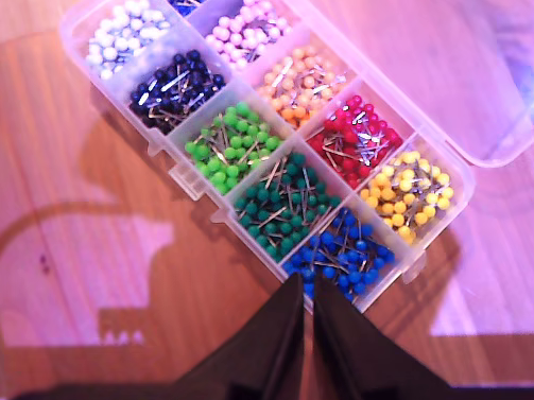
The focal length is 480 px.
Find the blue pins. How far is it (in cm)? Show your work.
Location: (341, 254)
Opposite edges: (315, 235), (367, 291)
Size in the image = √((367 − 315)² + (291 − 235)²) = 76 px
True size ≈ 2.3 cm
Distance from the camera = focal length × true size ÷ size in the image = 480 × 2.3 ÷ 76 = 14.5 cm
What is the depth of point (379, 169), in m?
0.152
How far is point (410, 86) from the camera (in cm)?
16.9
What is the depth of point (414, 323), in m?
0.153
